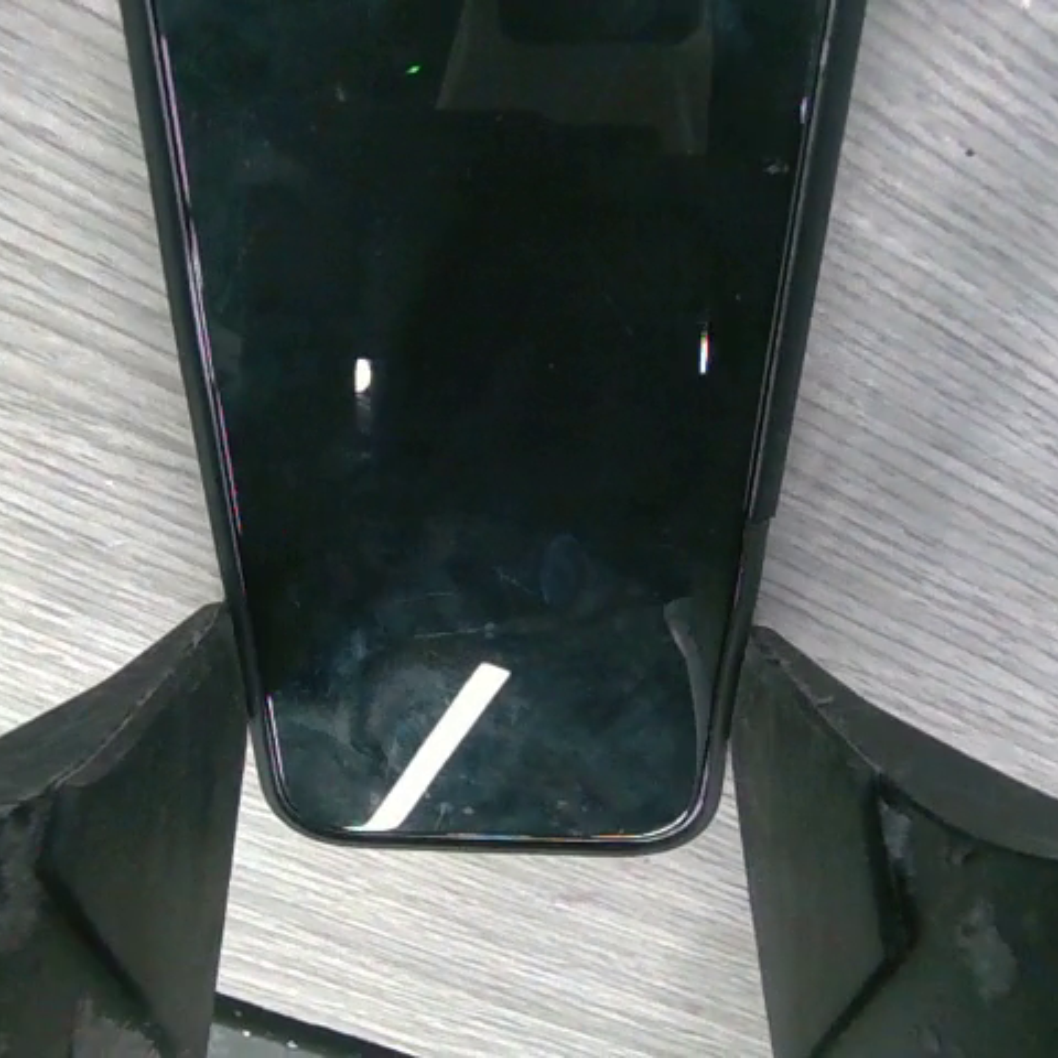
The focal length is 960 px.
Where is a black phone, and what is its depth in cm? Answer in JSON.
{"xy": [494, 188], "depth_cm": 10.8}
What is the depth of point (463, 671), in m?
0.144
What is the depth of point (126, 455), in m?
0.138
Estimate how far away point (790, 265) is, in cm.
11.3
